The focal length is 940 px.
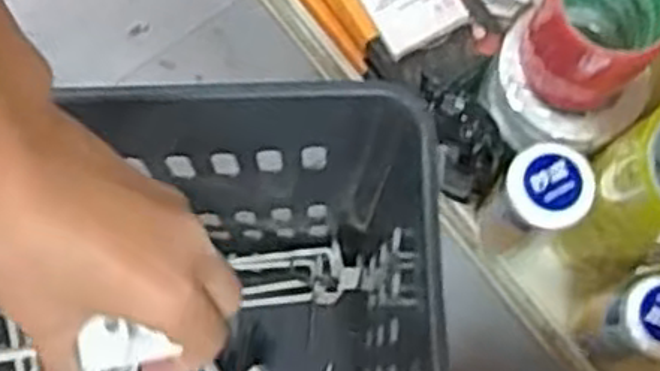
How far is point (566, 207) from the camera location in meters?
0.676

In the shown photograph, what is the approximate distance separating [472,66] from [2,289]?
1.828 ft

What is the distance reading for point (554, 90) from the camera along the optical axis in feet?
2.298

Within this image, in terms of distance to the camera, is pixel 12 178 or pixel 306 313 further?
pixel 306 313

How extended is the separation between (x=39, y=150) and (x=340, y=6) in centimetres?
55.5

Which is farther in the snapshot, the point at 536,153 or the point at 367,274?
the point at 367,274

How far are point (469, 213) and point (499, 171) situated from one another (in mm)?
109

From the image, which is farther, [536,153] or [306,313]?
[306,313]

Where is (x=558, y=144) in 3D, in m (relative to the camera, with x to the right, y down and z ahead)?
(0.171, -0.031, 0.700)

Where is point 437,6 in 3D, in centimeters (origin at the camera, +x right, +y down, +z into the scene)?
(9.3, -15.4, 80.9)

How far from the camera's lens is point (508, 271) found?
84.9cm

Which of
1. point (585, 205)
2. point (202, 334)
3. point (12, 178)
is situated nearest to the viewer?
point (12, 178)

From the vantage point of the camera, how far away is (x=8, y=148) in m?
0.307

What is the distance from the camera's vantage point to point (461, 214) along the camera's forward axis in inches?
34.53

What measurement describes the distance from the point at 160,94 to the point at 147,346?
0.624 feet

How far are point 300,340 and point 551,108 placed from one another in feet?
1.138

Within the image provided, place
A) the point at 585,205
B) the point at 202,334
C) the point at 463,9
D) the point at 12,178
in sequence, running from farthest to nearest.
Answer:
the point at 463,9, the point at 585,205, the point at 202,334, the point at 12,178

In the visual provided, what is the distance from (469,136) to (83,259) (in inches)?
18.64

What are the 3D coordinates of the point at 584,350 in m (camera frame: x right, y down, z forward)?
(0.220, 0.143, 0.811)

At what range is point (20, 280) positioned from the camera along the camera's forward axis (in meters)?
0.326

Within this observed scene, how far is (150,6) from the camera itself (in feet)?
3.441

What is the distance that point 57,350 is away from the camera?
0.363 metres

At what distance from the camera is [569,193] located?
26.72 inches
